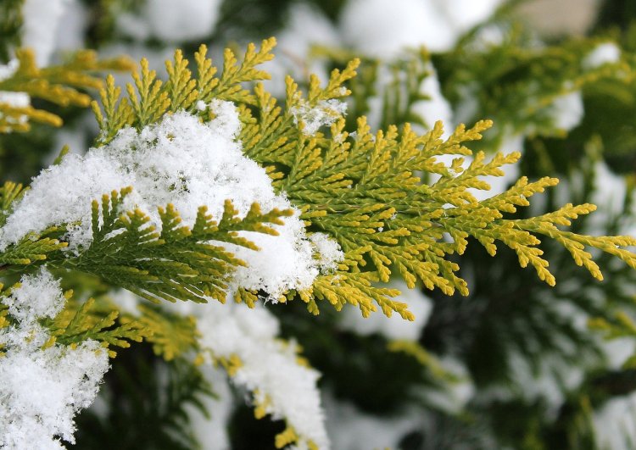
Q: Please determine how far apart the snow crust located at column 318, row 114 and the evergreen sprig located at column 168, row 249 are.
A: 5.8 cm
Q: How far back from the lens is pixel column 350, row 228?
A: 22.1 cm
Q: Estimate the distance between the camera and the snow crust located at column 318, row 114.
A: 22.9 cm
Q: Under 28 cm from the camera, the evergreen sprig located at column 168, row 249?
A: yes
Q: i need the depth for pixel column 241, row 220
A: 19.6 cm
